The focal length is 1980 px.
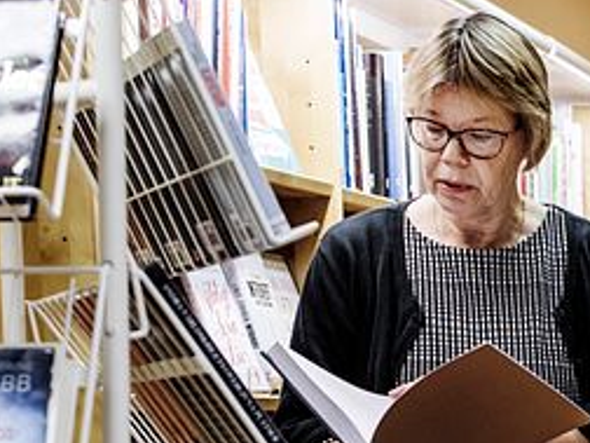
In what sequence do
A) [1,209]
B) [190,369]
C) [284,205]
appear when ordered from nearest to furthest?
[1,209] < [190,369] < [284,205]

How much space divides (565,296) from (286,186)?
809 mm

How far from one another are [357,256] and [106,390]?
2.49 feet

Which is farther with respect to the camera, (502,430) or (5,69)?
(502,430)

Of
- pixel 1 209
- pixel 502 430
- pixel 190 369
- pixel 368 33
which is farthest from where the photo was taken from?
pixel 368 33

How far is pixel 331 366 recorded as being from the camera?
230 centimetres

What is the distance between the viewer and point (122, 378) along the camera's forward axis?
5.19 ft

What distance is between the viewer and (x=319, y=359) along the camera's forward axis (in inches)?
90.5

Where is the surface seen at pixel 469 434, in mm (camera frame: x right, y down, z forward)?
(178, 218, 2015)

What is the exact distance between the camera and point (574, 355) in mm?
2302

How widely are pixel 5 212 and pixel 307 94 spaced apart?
1.86 m

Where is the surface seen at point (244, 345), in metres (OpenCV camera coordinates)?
(-0.07, 0.19, 2.97)

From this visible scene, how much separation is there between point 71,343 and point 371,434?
355 millimetres

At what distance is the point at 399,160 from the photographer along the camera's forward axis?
3565 mm

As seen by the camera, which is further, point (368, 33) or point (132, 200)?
point (368, 33)

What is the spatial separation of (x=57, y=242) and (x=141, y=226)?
26 cm

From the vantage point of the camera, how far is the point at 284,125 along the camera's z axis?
3.25 m

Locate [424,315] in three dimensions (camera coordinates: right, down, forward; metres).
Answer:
(0.15, 0.11, 2.28)

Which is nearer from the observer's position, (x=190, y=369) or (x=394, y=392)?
(x=190, y=369)

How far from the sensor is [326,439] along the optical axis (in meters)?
2.22

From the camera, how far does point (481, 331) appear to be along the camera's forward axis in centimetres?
228

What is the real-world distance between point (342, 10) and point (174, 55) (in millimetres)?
1639

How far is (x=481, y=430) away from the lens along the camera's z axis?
2024 millimetres
